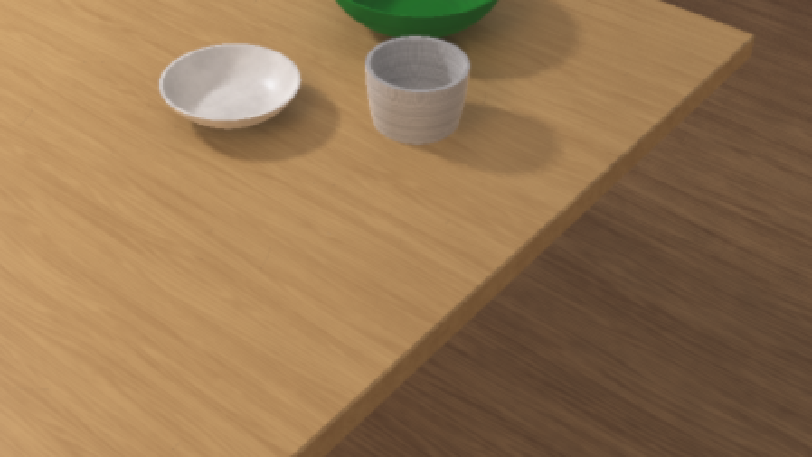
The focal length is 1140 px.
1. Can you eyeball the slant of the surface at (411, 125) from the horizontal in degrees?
82°
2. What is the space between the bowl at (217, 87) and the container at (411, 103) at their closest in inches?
2.4 inches
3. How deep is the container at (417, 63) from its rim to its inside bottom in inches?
2.3 inches
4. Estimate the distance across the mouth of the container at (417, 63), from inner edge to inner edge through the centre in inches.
3.4 inches
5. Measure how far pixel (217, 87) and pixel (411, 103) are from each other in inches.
8.1 inches
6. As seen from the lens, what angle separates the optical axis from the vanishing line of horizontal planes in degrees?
40°
